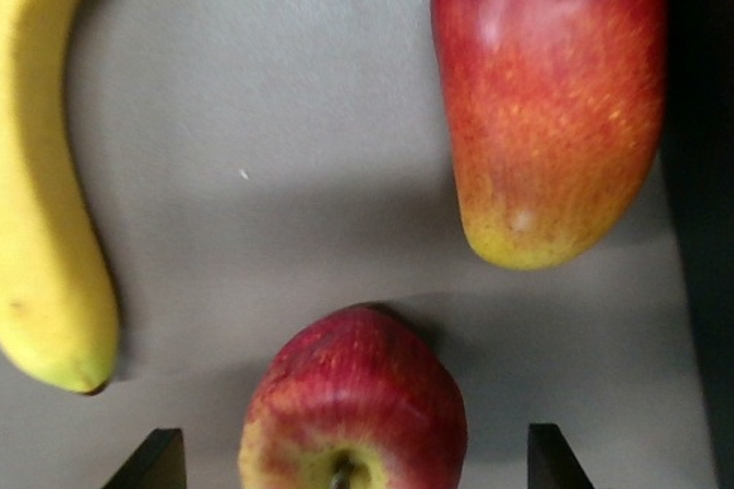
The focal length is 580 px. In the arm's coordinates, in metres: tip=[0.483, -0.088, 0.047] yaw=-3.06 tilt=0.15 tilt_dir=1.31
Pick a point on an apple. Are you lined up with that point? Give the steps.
Apple: pixel (353, 437)
Where the gripper would land: (359, 439)
Offset right in the picture ≈ -0.002 m
Offset up in the picture ≈ 0.002 m
Picture right, in the arm's axes = (cos(yaw), sin(yaw)) = (cos(-3.06), sin(-3.06)) = (-0.997, -0.082)
Picture up, in the arm's axes = (-sin(yaw), cos(yaw)) = (0.082, -0.997)
Move = offset right * picture right + offset up * picture up = -0.002 * (-0.997, -0.082) + 0.002 * (0.082, -0.997) = (0.002, -0.002) m
Target = tip + move = (0.483, -0.088) + (0.002, -0.002) = (0.485, -0.090) m
Length of the move = sqrt(0.002^2 + (-0.002)^2) = 0.003 m
Lined up (within 0.02 m)? 0.003 < 0.02, so yes
